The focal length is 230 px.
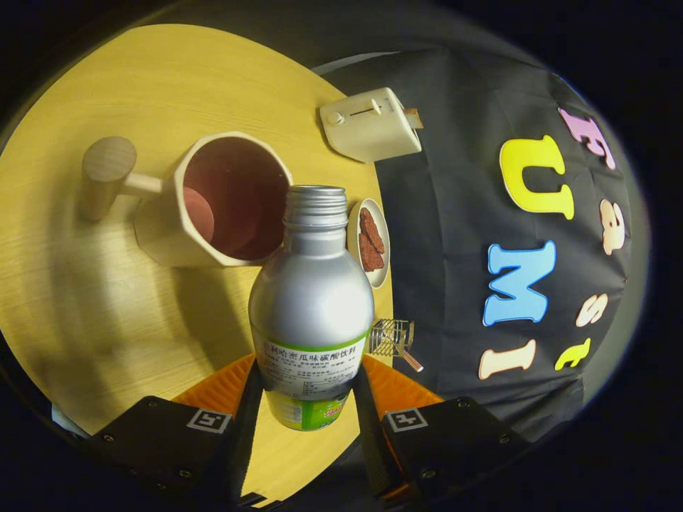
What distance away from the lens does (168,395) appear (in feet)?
0.428

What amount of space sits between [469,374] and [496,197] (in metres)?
0.743

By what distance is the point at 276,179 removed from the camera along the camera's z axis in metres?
0.163

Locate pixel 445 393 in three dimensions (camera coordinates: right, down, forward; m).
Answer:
(0.467, 0.651, 0.751)

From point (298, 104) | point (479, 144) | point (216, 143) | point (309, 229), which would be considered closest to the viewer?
point (309, 229)

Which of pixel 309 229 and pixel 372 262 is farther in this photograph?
pixel 372 262

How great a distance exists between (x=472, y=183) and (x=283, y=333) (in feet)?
2.497

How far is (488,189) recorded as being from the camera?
607mm

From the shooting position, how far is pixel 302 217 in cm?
8.8

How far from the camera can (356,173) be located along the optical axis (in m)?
0.527

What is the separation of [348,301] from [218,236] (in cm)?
16.0

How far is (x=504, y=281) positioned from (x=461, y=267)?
0.173 metres

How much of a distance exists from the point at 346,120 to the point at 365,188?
0.212 m

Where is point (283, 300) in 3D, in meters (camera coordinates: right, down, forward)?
(-0.022, 0.020, 0.087)

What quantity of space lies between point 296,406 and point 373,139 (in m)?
0.457

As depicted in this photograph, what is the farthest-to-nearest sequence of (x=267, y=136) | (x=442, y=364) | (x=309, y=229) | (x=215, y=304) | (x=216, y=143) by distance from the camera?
(x=442, y=364) → (x=267, y=136) → (x=215, y=304) → (x=216, y=143) → (x=309, y=229)

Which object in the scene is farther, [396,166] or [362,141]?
[396,166]

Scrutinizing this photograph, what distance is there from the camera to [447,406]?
7.1 cm

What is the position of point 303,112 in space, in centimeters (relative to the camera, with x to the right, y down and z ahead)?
(-6.3, -32.9, 37.6)

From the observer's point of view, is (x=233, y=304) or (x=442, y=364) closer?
(x=233, y=304)

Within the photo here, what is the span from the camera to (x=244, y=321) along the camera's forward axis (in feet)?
0.742

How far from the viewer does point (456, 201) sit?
660 mm

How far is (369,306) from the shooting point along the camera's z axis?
0.102 metres
